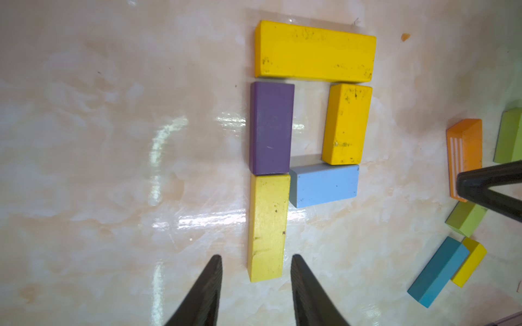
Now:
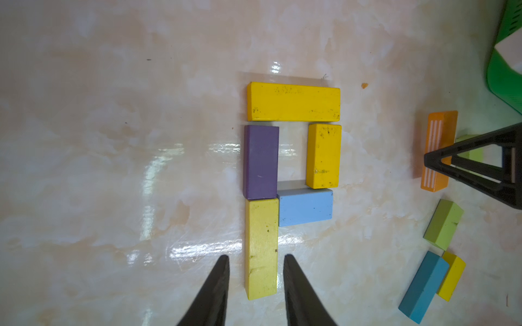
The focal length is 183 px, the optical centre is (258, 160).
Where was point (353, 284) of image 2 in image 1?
[363, 267]
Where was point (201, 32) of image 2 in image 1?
out of view
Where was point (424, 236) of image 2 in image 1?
[446, 221]
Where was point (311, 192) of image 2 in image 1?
[328, 168]
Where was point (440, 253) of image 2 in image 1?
[460, 239]
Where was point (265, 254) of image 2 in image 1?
[272, 236]
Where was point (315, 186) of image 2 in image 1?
[333, 161]
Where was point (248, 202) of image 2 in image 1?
[254, 178]
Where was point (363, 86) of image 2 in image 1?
[403, 38]
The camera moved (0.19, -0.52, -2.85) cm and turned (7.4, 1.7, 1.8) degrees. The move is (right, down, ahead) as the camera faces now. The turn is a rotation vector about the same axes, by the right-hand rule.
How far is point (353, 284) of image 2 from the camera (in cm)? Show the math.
Match in image 1: (363, 267)
Lens distortion: small, but non-square pixels can throw off triangulation
Depth ≈ 22.7 cm
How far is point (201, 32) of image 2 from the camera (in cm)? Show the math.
Match in image 1: out of view, so can't triangulate
Depth ≈ 14.8 cm
